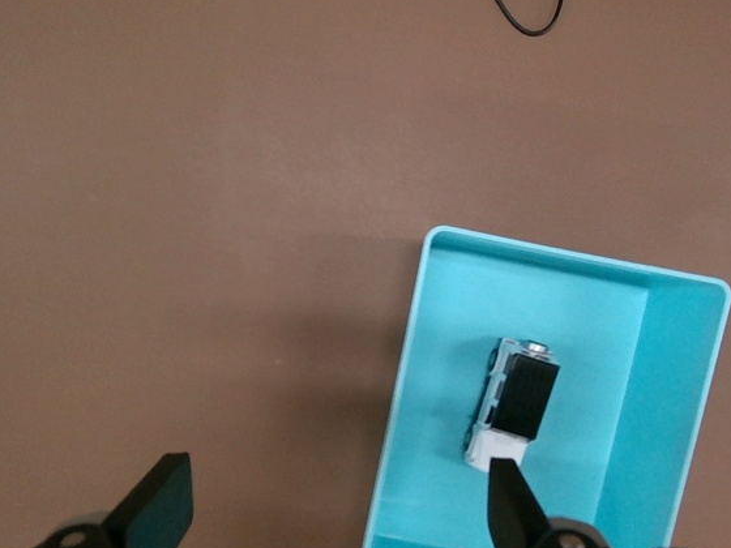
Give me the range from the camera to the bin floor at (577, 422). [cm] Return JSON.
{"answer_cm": 48.7}
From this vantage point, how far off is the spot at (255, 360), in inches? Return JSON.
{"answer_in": 19.5}
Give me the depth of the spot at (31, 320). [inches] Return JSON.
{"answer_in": 19.7}
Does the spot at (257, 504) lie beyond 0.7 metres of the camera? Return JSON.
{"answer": false}
